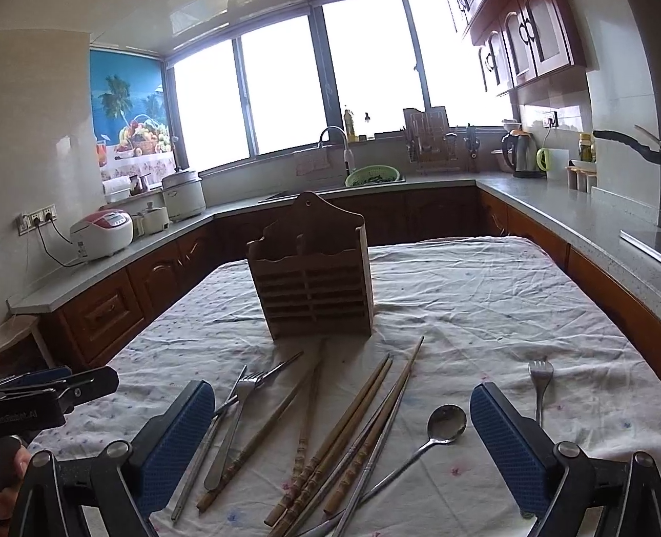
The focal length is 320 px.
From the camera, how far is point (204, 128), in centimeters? 230.6 centimeters.
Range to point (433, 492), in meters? 0.177 meters or so.
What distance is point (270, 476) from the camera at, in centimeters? It's roughly 21.7 centimeters from the lens.
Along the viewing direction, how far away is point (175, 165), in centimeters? About 234.9 centimeters.
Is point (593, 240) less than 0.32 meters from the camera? no
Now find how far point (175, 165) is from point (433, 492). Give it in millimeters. Roughly 2780 millimeters.
